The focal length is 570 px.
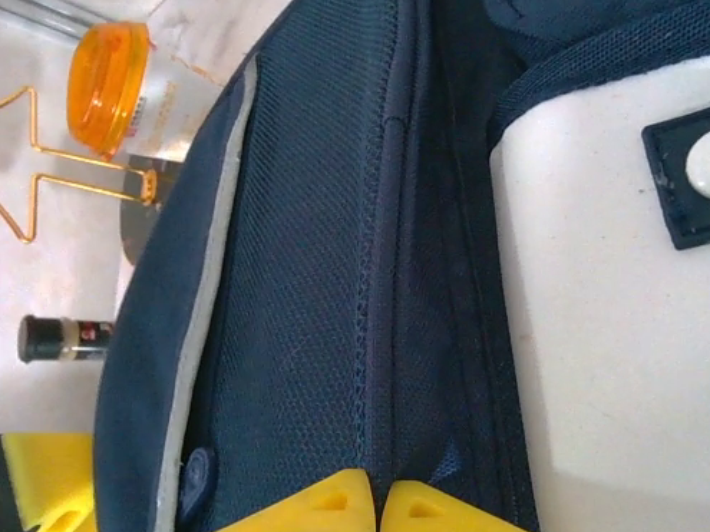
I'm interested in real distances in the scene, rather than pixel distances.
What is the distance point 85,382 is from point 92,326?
0.200m

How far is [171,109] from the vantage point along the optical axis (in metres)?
0.405

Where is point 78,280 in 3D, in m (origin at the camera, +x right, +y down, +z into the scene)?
(-0.327, 0.017, 0.676)

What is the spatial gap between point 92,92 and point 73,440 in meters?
0.281

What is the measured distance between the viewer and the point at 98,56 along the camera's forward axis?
398 millimetres

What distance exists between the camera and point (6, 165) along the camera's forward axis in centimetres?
64.0

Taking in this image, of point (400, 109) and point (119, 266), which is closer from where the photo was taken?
point (400, 109)

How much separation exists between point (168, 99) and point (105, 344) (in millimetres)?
237

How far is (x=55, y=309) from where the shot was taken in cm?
65.8

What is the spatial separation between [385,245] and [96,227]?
66.5cm

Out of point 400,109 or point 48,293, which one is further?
point 48,293

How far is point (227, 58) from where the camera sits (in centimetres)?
50.2

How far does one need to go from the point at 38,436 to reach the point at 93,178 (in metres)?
0.570

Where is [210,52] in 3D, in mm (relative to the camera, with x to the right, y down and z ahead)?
(-132, -196, 530)

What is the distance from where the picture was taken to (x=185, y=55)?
0.575m

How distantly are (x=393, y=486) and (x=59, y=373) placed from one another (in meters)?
0.674

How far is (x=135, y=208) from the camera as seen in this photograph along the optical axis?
56.6 cm

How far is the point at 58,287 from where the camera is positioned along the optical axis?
26.03 inches

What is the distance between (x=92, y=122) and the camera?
398 millimetres

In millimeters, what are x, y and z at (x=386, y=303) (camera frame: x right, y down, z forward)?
(6, 7, 107)
